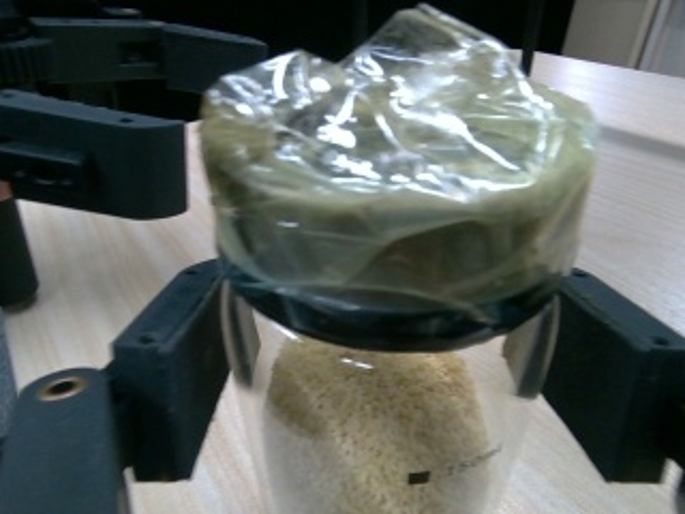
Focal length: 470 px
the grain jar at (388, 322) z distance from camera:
47 millimeters
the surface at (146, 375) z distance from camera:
64 millimeters
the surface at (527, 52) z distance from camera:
427 millimeters
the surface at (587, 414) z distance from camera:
76 millimeters
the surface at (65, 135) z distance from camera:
95 millimeters
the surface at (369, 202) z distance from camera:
43 millimeters
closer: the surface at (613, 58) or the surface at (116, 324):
the surface at (116, 324)
